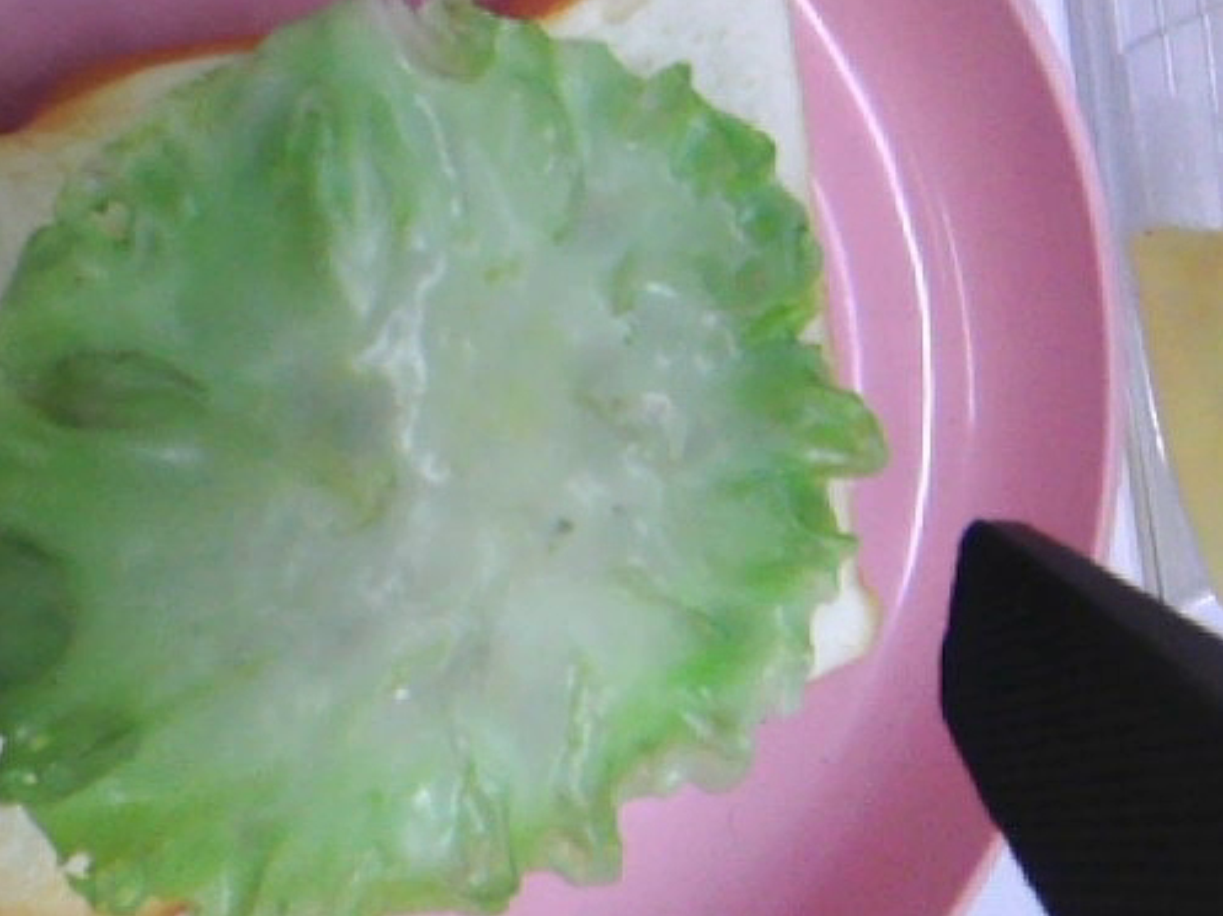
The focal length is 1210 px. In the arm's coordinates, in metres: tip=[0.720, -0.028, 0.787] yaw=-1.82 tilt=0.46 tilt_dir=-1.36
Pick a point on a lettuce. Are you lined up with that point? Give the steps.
Lettuce: pixel (402, 434)
Where the gripper would land: (398, 552)
Error right in the picture ≈ 0.000 m
Error up in the picture ≈ 0.015 m
Picture right, in the arm's axes = (cos(yaw), sin(yaw)) = (cos(-1.82), sin(-1.82)) = (-0.247, -0.969)
Picture up, in the arm's axes = (-sin(yaw), cos(yaw)) = (0.969, -0.247)
Move = error right × picture right + error up × picture up = 0.000 × (-0.247, -0.969) + 0.015 × (0.969, -0.247) = (0.015, -0.004) m
New position = tip + move = (0.720, -0.028) + (0.015, -0.004) = (0.735, -0.032) m
Distance to move = √(0.015² + (-0.004)²) = 0.016 m
Lined up (within 0.02 m)? 0.016 < 0.02, so yes
